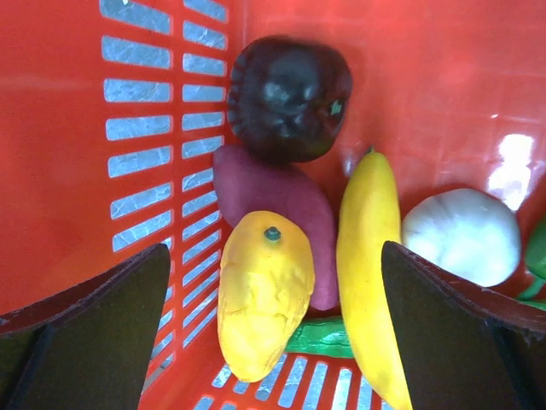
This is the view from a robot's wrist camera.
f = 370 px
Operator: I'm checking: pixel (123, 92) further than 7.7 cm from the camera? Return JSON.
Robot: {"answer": true}
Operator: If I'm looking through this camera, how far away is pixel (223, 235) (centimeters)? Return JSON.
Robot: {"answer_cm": 24.8}
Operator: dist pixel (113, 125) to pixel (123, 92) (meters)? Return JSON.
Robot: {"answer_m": 0.014}
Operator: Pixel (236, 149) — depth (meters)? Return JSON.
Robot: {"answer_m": 0.212}
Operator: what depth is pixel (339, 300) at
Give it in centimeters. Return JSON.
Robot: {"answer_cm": 22.0}
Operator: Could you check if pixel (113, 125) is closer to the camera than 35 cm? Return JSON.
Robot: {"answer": true}
